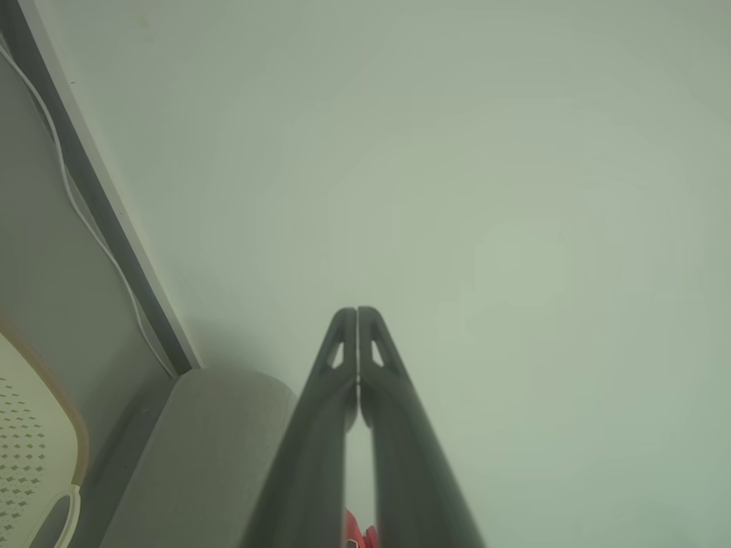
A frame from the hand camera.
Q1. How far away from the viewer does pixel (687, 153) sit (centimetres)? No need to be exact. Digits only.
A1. 59

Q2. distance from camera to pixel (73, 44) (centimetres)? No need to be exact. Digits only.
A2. 55

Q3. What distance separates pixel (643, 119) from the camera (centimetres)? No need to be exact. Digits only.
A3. 57

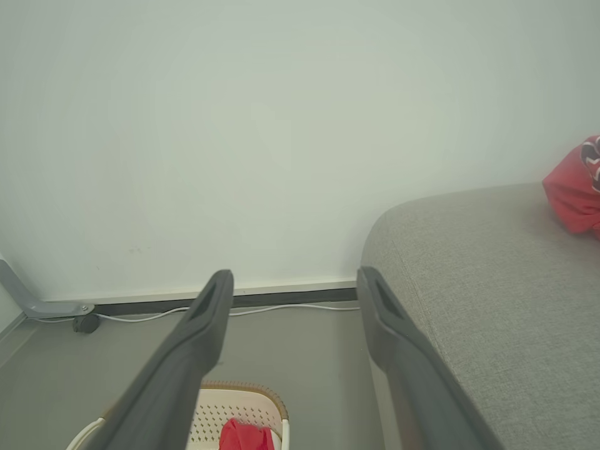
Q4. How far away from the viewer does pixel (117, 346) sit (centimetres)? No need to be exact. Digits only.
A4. 81

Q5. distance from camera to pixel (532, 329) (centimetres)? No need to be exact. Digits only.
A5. 25

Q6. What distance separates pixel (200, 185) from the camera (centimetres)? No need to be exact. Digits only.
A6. 72

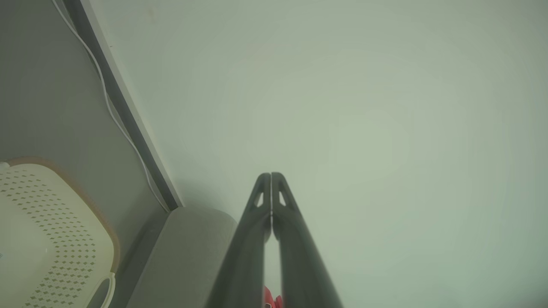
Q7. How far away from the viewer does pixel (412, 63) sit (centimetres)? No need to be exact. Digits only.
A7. 56

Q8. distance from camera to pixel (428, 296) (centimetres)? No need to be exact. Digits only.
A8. 131

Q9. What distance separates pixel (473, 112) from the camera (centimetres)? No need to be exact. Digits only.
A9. 62

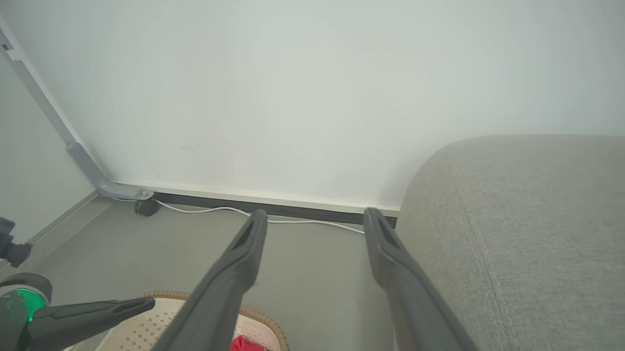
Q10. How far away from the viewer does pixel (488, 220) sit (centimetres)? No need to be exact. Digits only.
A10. 21

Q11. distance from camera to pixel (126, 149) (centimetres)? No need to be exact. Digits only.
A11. 76

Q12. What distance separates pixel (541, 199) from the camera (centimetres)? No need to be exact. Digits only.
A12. 21

